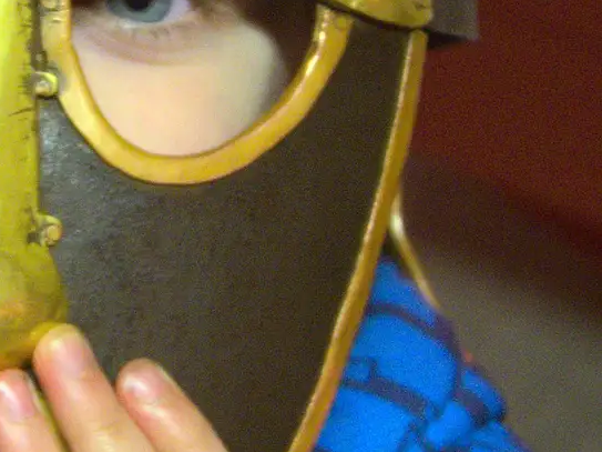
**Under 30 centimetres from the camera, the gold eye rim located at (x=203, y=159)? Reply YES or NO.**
NO.

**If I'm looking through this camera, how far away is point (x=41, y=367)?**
Roughly 66.1 centimetres.

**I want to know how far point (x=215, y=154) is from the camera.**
Roughly 69.8 centimetres.

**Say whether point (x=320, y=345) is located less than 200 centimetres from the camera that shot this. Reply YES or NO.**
YES.

